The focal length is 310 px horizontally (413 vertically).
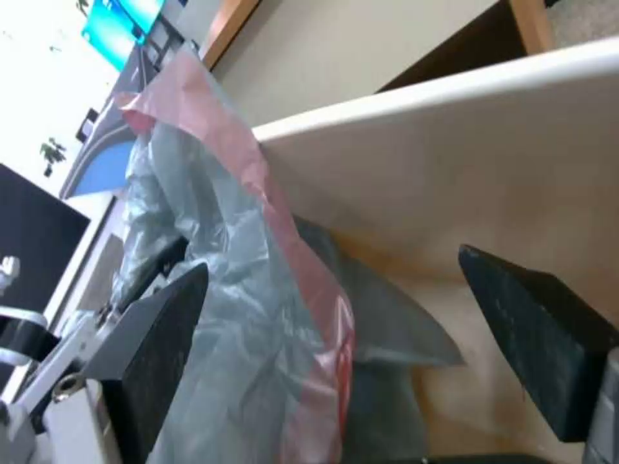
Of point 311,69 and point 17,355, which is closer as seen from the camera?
point 311,69

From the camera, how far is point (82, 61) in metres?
4.935

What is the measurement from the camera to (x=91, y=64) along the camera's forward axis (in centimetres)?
500.4

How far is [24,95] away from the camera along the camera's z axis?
4662 mm

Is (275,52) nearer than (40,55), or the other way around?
(275,52)

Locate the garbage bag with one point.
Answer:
[245,278]

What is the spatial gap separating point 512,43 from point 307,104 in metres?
0.241

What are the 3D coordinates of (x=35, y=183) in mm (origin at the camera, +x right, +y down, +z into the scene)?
(-4337, -590, 4935)

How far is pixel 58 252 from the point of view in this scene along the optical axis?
5.083 metres

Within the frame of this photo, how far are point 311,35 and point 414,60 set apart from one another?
12.2cm

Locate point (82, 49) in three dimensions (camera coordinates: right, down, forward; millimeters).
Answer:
(-3572, -2168, 4908)

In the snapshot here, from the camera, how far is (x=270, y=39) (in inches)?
14.89

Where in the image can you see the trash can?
(452,168)

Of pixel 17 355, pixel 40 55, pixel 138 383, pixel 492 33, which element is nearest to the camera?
pixel 138 383

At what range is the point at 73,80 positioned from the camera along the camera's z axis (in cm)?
493.0

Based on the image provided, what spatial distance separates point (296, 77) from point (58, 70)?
239.82 inches

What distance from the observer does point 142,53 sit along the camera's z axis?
529.3 centimetres

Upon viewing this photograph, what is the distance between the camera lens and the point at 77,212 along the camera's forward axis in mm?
5262

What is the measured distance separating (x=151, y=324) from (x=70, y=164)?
6.447m
